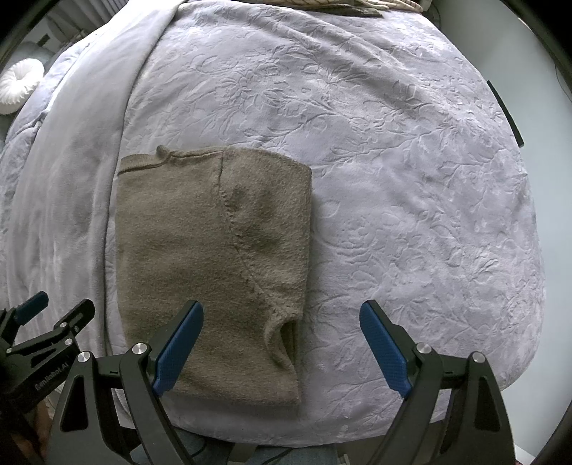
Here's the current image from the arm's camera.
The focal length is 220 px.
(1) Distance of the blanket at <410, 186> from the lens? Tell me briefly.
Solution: It's 239 mm away.
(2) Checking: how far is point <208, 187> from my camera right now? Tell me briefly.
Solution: 216 mm, roughly.
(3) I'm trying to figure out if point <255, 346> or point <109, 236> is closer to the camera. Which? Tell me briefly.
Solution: I'd say point <255, 346>.
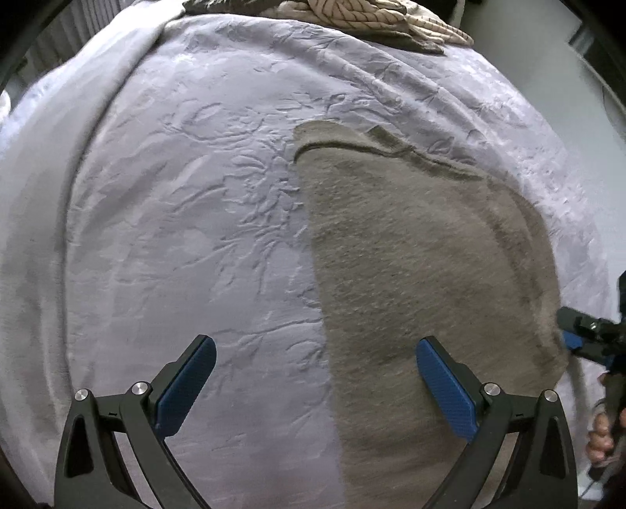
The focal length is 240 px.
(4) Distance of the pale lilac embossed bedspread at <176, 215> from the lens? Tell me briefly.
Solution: It's 156 mm away.
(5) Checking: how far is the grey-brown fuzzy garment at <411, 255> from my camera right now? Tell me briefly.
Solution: 130 mm, roughly.
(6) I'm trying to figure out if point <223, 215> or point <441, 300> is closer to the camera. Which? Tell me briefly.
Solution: I'd say point <441, 300>.
